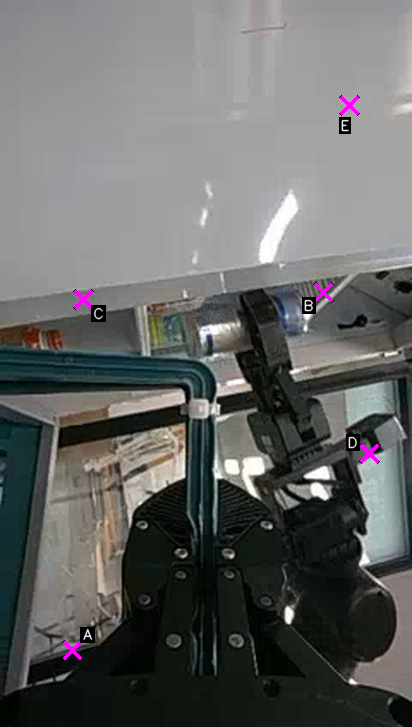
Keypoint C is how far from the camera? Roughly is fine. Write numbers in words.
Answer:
Twenty-nine centimetres.
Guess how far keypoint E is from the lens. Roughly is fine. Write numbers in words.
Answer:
Thirty-four centimetres.
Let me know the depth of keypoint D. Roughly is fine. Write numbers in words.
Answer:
Forty-one centimetres.
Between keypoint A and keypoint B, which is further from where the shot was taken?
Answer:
Keypoint A.
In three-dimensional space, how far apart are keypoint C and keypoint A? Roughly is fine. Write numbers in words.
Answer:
Eighty-three centimetres.
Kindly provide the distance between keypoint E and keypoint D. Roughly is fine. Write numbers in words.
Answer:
Thirty-five centimetres.
